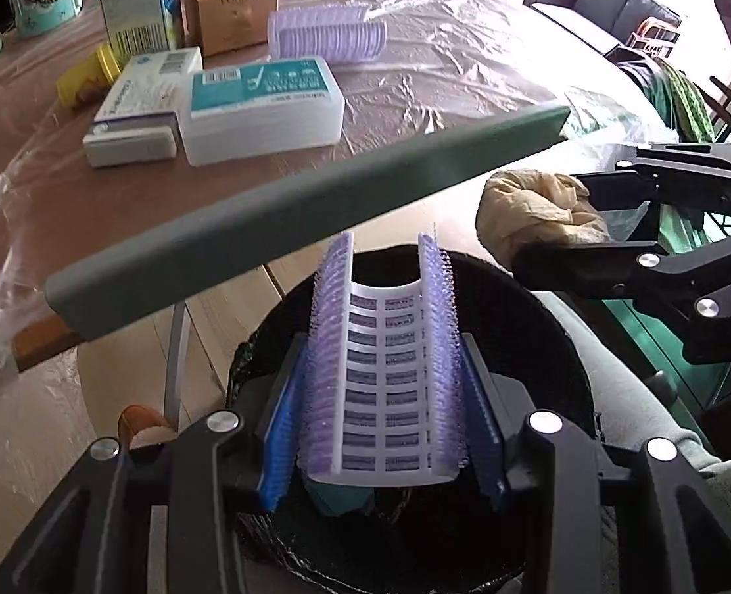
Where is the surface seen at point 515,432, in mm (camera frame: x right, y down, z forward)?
(31, 29, 78)

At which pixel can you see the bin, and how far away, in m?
(550, 325), 0.264 m

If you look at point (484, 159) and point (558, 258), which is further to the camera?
point (484, 159)

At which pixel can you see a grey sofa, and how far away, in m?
(622,4), 1.623 m

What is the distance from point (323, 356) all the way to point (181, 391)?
78.3 cm

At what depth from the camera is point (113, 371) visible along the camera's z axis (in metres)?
0.816

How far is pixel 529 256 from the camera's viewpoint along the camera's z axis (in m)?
0.136

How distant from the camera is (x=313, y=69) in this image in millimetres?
182

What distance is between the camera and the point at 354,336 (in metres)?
0.102

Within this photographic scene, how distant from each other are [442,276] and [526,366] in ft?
0.703

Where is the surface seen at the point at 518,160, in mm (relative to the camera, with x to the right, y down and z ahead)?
(93, -81, 221)

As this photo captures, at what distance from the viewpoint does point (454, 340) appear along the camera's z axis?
0.104 meters

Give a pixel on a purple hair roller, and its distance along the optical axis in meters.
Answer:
(385,382), 0.092 meters

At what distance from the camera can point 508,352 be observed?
29.6cm

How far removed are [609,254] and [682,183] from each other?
0.075 meters

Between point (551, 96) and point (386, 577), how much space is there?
33.6 centimetres

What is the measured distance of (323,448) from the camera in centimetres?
8.6

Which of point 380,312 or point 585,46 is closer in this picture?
point 380,312

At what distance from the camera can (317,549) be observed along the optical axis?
7.70 inches

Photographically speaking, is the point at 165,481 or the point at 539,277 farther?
the point at 539,277
